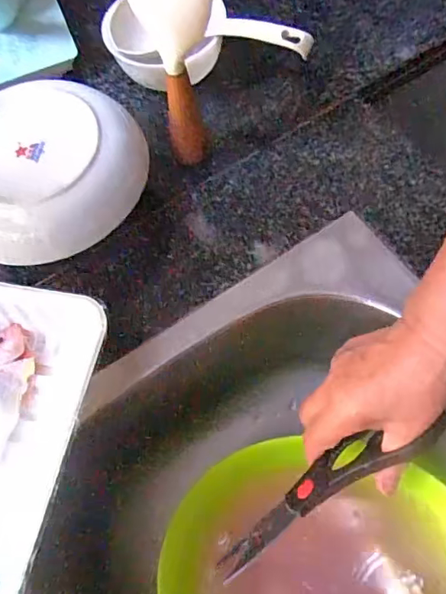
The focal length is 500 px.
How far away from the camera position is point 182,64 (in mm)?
396

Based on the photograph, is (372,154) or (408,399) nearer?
(408,399)

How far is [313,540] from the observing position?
0.448 m

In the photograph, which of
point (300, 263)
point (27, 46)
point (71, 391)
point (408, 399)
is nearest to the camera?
point (408, 399)

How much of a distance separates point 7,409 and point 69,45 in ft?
1.237

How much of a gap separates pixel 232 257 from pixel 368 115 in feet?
0.671

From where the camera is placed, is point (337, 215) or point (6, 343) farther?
point (337, 215)

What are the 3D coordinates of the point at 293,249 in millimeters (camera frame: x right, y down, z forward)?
(62, -42, 440)

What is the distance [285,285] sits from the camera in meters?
0.425

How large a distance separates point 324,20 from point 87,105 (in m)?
0.345

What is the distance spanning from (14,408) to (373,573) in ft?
1.082

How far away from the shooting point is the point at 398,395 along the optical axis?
335 mm

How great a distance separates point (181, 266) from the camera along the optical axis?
0.437m

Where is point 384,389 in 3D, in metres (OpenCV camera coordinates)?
(0.109, 0.062, 0.337)

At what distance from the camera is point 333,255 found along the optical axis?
0.434 m

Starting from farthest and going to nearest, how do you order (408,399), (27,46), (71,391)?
(27,46) > (71,391) > (408,399)

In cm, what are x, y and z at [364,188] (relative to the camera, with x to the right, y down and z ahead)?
(12.9, -9.8, 46.0)

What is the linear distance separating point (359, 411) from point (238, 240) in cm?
18.2

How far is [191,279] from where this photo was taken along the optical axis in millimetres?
433

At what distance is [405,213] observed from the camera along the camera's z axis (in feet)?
1.457

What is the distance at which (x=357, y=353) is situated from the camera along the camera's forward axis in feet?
1.209

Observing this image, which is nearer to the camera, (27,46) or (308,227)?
(308,227)

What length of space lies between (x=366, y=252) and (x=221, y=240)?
0.126 metres
